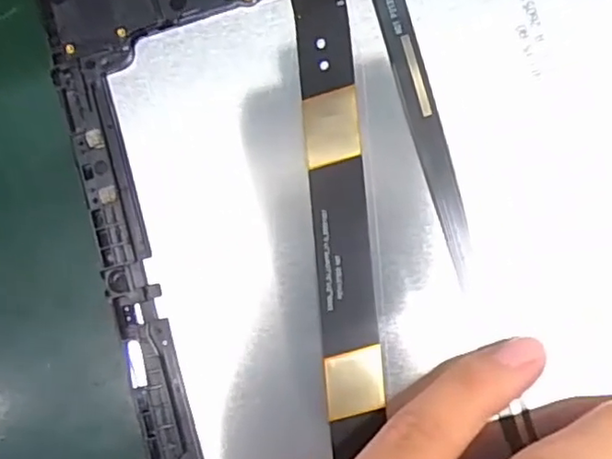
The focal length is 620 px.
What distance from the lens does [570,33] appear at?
0.158 meters

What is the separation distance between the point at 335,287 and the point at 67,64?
0.299ft

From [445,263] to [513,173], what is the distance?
2.8 centimetres

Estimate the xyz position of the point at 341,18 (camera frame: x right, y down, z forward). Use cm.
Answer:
(0.9, -5.3, 15.9)

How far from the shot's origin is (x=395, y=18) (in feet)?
0.511

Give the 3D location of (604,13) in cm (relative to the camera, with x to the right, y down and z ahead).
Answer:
(7.2, -5.2, 15.8)

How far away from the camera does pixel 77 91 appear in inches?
6.26

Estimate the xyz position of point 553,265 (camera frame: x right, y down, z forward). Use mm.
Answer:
(60, 9, 156)

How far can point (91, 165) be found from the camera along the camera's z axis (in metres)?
0.158

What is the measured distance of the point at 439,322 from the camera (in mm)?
151

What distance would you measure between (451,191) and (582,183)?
0.032 m

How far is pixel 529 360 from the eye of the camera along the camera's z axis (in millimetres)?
142

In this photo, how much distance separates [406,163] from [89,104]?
8.3cm

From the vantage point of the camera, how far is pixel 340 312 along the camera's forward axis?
0.153 m

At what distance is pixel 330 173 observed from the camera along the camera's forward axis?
156 millimetres

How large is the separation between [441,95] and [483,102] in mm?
10

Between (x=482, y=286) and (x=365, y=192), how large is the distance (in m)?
0.036

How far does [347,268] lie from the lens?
154 millimetres
